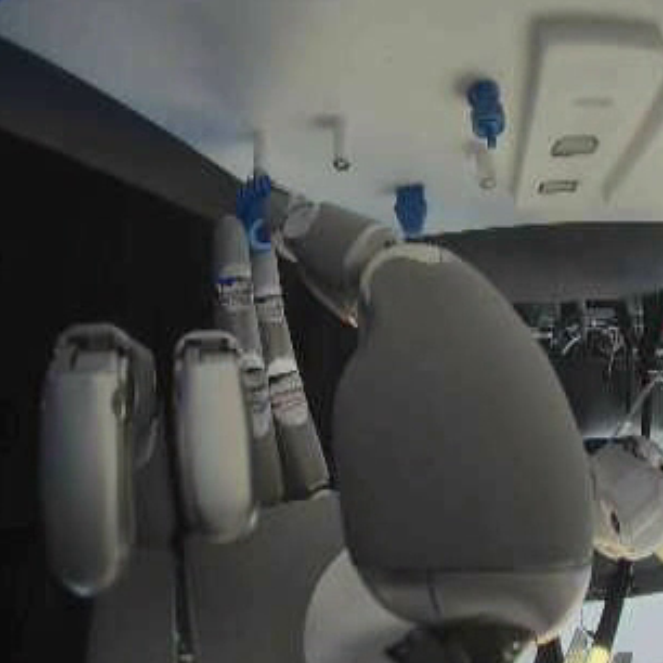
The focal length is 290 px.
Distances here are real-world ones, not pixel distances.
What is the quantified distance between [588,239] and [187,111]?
32.5 cm

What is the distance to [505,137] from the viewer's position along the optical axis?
11.7 cm

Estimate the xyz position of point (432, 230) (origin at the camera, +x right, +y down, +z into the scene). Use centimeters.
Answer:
(8.7, -7.0, 23.9)

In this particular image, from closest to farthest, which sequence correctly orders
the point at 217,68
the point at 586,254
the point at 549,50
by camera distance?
the point at 549,50 → the point at 217,68 → the point at 586,254

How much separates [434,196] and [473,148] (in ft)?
0.17

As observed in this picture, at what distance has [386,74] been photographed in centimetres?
9.7

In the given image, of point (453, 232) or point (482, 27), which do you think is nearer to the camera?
point (482, 27)

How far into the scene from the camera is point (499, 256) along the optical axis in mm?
288

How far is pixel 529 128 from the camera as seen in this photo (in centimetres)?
10.1

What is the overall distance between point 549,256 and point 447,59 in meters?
0.27

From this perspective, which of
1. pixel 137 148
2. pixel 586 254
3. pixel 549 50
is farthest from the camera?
pixel 586 254

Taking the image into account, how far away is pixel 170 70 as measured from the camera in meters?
0.09

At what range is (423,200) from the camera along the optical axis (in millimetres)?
173

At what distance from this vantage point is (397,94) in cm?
10.6

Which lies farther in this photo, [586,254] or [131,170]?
[586,254]

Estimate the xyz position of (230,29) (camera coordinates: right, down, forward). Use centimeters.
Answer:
(-3.5, -8.4, 7.7)

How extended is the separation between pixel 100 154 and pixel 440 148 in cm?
20.7

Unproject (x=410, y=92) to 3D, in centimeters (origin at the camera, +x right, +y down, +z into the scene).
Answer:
(3.3, -8.0, 10.4)

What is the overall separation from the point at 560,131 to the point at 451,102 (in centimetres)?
5.2

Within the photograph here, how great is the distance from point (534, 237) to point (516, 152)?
13.4cm

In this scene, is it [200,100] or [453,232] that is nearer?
[200,100]

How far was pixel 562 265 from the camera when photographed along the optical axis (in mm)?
286

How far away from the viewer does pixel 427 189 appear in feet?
0.58
